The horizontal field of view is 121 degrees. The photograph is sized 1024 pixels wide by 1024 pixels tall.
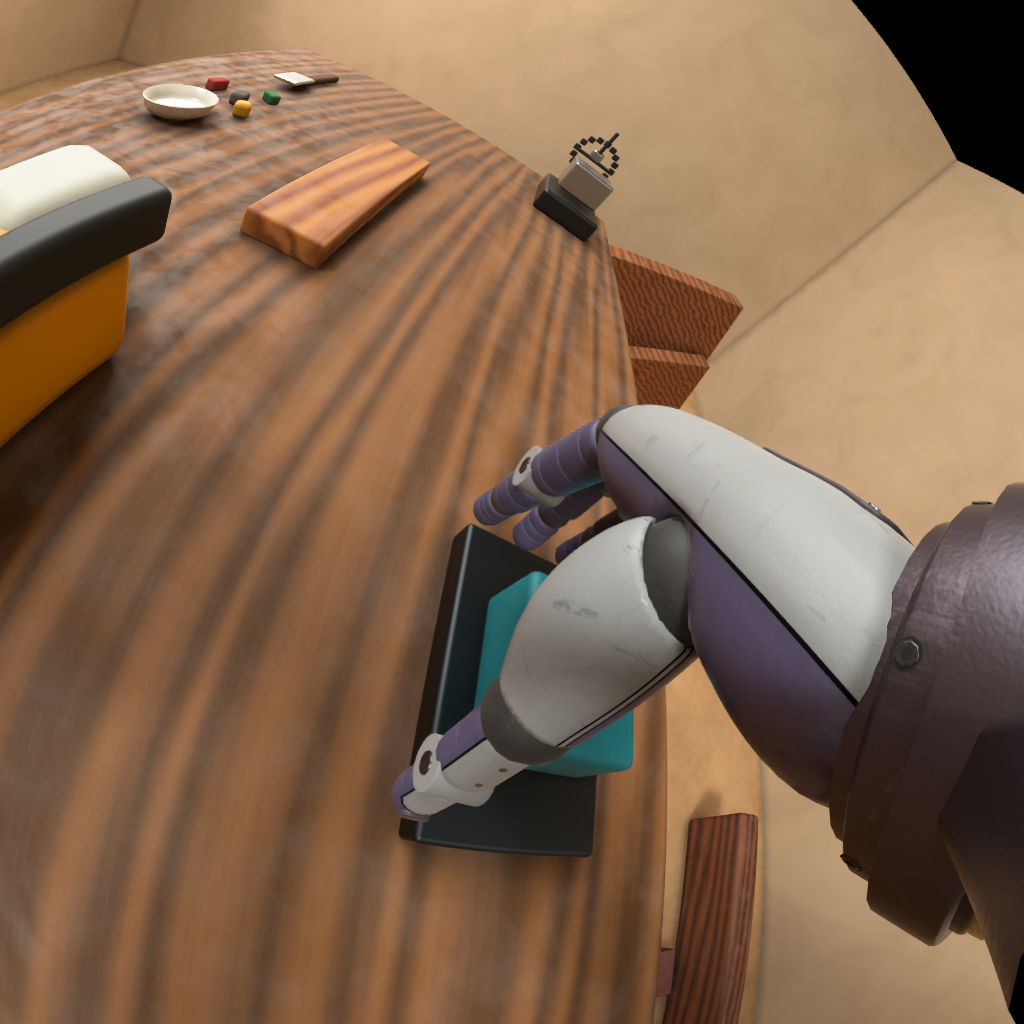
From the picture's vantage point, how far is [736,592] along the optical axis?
0.063 m

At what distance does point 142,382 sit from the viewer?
0.785 ft

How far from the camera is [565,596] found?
8.7 cm

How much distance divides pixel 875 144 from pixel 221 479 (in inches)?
138.98

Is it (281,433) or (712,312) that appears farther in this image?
(712,312)

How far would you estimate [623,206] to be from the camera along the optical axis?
7.990ft

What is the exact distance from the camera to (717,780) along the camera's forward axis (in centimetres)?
149.5

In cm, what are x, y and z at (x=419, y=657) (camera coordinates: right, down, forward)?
(-5.5, 8.6, 27.5)

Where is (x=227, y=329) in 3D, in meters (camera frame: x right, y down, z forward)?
(-0.210, -0.135, 0.298)

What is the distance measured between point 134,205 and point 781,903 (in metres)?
2.337

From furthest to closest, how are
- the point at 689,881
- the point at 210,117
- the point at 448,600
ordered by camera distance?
the point at 689,881, the point at 210,117, the point at 448,600

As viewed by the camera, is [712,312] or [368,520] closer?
[368,520]

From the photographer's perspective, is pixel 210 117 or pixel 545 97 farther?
pixel 545 97

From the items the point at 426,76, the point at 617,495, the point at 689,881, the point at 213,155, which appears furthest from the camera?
the point at 426,76

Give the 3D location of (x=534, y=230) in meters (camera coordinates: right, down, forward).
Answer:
(0.041, -0.508, 0.775)

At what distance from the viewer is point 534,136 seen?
2.155 meters

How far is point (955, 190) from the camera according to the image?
5.156ft

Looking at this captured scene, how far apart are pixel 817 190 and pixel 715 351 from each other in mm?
1387

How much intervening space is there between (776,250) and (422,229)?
293.8cm

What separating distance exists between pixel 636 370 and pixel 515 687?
2.056m

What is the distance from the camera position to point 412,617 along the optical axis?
0.938 ft

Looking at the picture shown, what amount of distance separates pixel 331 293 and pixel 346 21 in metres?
2.883

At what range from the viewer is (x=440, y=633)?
0.908ft
